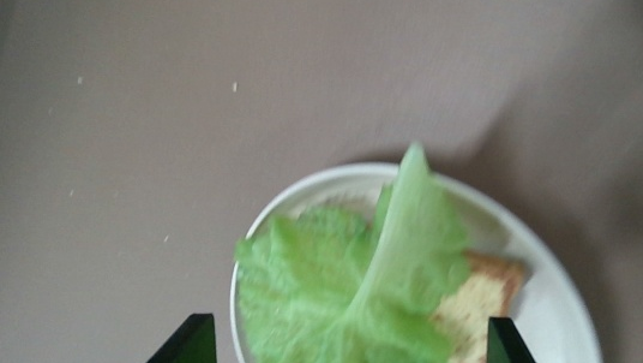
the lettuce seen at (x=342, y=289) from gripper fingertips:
5.3 cm
